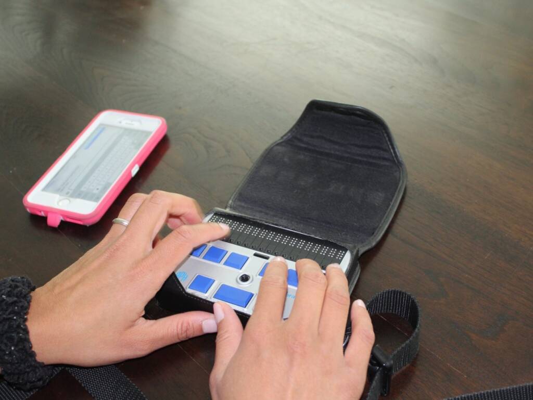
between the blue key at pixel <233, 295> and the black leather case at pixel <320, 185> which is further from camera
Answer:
Farther: the black leather case
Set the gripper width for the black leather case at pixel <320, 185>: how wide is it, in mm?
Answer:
Close to 128 mm.
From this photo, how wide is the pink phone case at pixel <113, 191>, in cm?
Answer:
Just about 6.5 cm.
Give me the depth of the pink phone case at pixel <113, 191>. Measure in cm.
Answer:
Approximately 78.4 cm.
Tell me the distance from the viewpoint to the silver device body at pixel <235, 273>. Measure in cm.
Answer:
Maybe 68.6 cm.
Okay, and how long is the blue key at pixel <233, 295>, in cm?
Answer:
I'd guess 2.8 cm.
